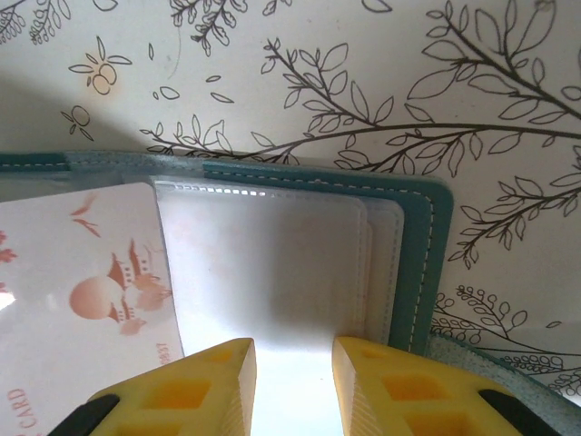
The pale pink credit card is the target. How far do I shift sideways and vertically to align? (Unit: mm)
left by 51 millimetres; up by 14 millimetres

